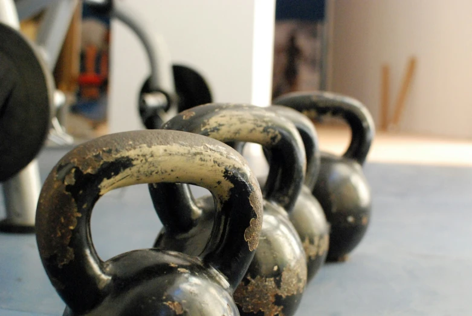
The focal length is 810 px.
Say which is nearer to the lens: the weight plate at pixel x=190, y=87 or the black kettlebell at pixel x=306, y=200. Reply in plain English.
Of the two, the weight plate at pixel x=190, y=87 and the black kettlebell at pixel x=306, y=200, the one nearest the camera is the black kettlebell.
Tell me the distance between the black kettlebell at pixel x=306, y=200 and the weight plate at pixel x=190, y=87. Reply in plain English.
The real-world distance between the black kettlebell at pixel x=306, y=200 and the weight plate at pixel x=190, y=87 is approximately 1.21m.
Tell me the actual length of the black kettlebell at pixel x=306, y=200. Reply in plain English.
The object referred to as the black kettlebell at pixel x=306, y=200 is roughly 0.23m long.
